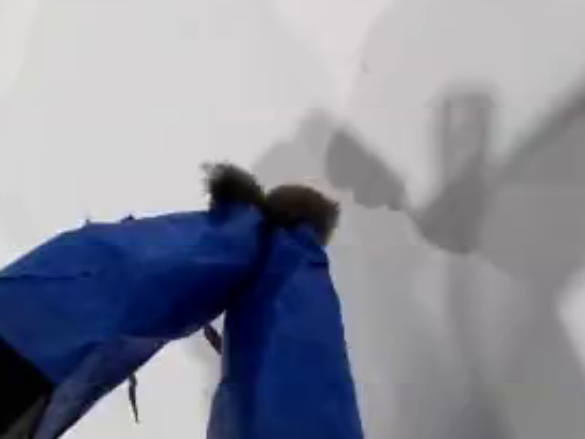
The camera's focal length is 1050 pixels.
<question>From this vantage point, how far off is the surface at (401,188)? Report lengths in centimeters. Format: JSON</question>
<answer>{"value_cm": 18.0}</answer>
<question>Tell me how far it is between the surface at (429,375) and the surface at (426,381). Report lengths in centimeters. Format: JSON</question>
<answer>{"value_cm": 0.1}</answer>
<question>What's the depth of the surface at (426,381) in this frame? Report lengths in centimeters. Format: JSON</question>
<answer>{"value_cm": 17.8}</answer>
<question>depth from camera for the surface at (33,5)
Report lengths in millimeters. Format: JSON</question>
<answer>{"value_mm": 224}</answer>
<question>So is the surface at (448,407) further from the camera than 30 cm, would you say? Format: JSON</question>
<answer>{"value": false}</answer>
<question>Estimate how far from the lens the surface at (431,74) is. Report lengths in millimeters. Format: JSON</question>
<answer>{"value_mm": 176}</answer>
